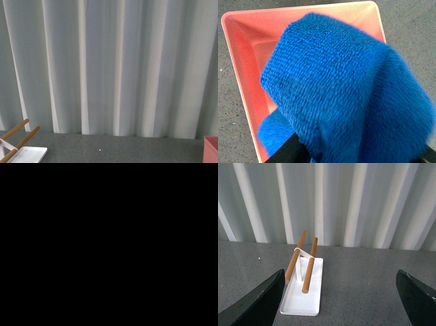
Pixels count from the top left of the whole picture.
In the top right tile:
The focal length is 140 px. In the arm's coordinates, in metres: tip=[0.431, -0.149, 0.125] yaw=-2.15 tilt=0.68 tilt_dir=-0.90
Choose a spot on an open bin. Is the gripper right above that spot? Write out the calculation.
Open bin: at (243, 65)
Going straight down, the gripper lands at: (345, 120)
Gap right in the picture ≈ -0.116 m
Gap up in the picture ≈ 0.071 m
Picture right, in the arm's axes = (cos(yaw), sin(yaw)) = (cos(-2.15), sin(-2.15)) = (-0.547, -0.837)
Picture up, in the arm's axes = (-sin(yaw), cos(yaw)) = (0.837, -0.547)
Move = gap right × picture right + gap up × picture up = -0.116 × (-0.547, -0.837) + 0.071 × (0.837, -0.547) = (0.123, 0.058) m
Goal = tip + move = (0.431, -0.149) + (0.123, 0.058) = (0.554, -0.091) m
Distance to move = √(0.123² + 0.058²) = 0.136 m
Lined up (within 0.02 m)? 0.136 ≥ 0.02, so no
